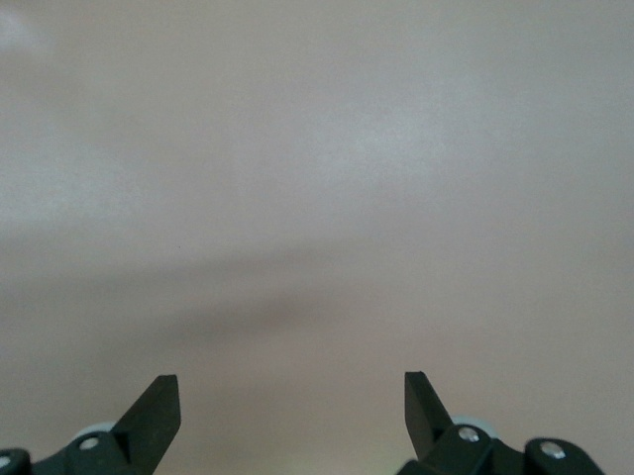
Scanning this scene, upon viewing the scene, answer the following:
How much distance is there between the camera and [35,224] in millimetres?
628

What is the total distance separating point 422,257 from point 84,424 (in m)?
0.656

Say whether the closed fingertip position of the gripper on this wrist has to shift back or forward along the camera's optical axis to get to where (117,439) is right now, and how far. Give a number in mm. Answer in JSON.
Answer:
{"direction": "back", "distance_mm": 50}

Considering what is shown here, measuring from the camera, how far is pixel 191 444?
0.675m

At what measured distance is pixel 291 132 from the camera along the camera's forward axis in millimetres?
600

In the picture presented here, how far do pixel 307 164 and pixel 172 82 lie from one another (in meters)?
0.246

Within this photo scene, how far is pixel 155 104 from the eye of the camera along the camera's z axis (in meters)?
0.600

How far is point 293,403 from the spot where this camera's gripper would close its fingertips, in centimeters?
54.6

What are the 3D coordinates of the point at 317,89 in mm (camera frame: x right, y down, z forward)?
(-3, -231, 591)

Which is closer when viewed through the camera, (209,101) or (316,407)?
(209,101)

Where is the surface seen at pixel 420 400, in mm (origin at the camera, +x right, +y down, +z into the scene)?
(33, 53, 125)

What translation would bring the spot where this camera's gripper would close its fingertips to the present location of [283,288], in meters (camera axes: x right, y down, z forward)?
(-0.048, 0.022, 0.470)

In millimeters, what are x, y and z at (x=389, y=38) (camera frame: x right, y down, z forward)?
(107, -306, 579)

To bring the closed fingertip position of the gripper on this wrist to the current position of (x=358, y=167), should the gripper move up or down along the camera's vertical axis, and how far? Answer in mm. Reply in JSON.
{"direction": "up", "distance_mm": 172}

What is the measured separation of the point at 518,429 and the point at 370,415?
0.257m

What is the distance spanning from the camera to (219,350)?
65.1cm

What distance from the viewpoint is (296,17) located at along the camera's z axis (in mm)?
578

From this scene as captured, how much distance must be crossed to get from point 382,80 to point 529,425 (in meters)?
0.628

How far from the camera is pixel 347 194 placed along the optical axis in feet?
2.004

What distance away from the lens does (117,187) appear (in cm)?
61.8

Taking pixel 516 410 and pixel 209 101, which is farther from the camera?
pixel 516 410

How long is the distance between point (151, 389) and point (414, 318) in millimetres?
541

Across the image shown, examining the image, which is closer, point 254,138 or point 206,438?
point 254,138

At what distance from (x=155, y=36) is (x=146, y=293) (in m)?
0.410

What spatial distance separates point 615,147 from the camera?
59.2 centimetres
